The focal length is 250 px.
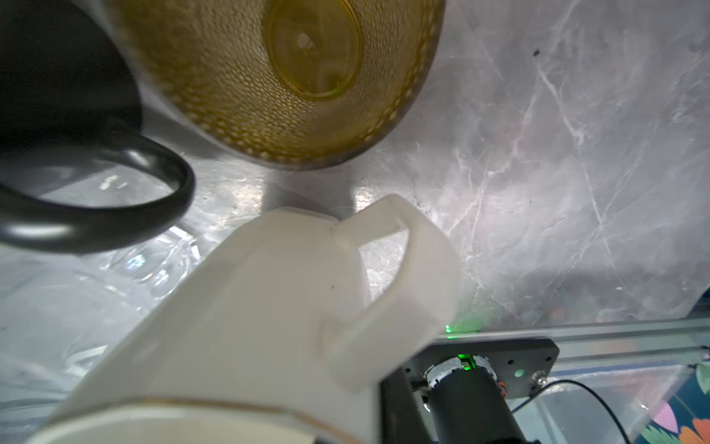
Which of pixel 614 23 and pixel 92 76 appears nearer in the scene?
pixel 92 76

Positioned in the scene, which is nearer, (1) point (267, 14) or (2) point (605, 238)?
(1) point (267, 14)

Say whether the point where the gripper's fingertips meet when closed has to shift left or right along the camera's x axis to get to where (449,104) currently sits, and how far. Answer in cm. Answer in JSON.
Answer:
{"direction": "right", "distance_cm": 4.6}

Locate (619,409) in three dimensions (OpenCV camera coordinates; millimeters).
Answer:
(314, 234, 316)

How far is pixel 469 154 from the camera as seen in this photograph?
0.16m

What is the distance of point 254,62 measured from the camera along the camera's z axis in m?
0.11

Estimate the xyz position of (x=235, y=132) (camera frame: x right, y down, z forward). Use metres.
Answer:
(-0.038, -0.022, 0.069)

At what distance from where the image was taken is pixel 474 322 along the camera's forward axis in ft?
0.73

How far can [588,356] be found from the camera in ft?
0.86

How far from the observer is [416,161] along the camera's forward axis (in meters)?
0.15

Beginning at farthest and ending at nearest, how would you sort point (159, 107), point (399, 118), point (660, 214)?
point (660, 214) > point (159, 107) > point (399, 118)

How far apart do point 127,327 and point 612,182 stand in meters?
0.36

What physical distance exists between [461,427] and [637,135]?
228 mm

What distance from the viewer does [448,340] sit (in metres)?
0.22

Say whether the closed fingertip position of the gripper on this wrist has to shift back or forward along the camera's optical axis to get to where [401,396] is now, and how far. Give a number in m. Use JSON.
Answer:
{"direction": "back", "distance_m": 0.027}

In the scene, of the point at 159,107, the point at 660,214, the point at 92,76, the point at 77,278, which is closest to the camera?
the point at 92,76

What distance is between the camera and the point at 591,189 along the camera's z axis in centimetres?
18.1

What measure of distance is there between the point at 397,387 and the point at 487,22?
0.526 ft

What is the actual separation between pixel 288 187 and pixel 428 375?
0.623 feet

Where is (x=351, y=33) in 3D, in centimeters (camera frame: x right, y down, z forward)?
(-1.0, -8.3, 12.1)

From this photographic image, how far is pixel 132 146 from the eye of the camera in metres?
0.11

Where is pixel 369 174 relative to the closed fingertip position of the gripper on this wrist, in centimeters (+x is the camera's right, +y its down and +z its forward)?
(0.0, -7.3, 6.0)

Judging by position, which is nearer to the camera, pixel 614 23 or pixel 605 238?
pixel 614 23

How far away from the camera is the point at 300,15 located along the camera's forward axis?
11.6cm

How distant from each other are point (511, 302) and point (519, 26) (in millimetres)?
192

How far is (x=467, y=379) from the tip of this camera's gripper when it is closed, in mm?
166

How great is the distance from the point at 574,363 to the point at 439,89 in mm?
304
